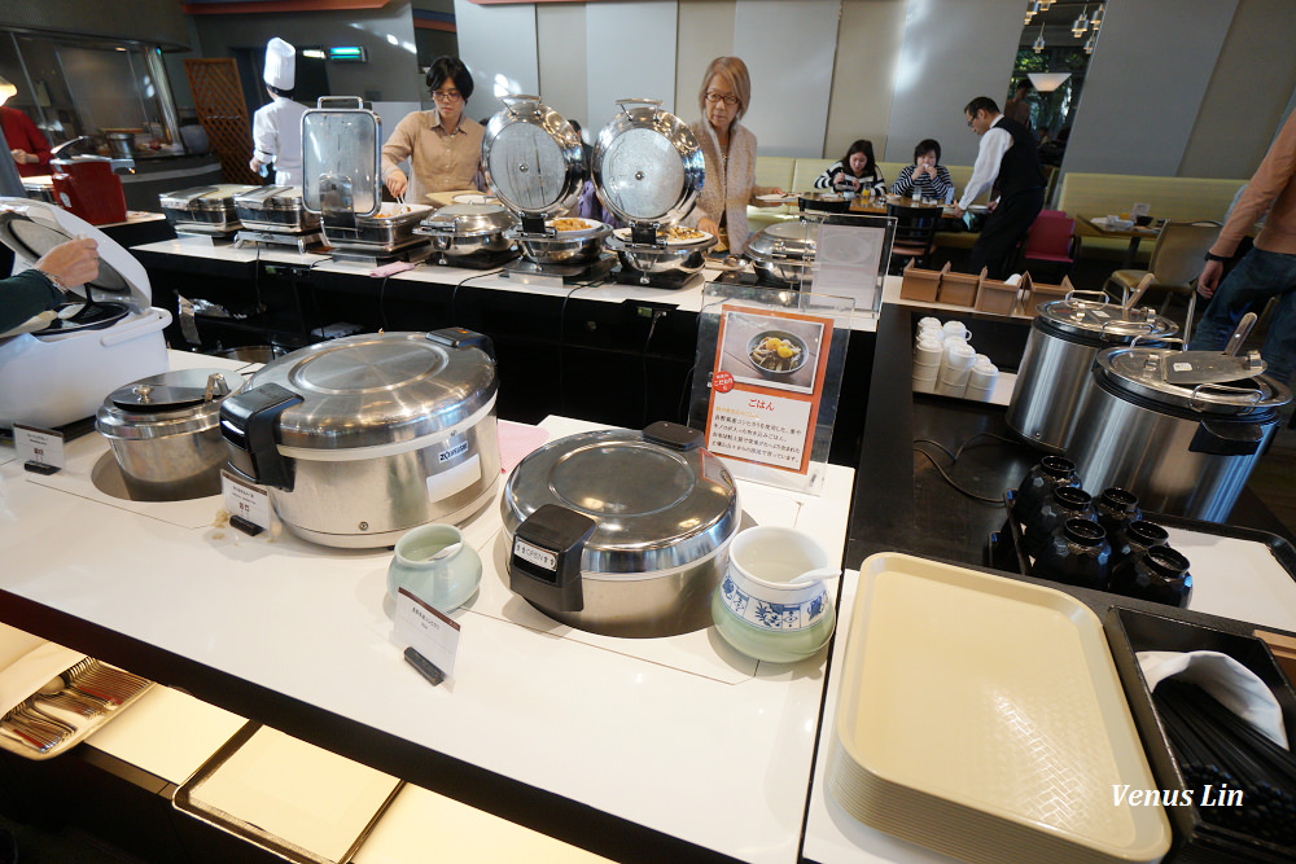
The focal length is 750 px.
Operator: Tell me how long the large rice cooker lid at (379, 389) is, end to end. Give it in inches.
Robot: 16.0
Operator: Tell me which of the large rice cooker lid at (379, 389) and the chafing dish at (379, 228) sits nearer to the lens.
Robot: large rice cooker lid
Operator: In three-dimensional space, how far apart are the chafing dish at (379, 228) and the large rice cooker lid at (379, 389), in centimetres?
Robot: 177.5
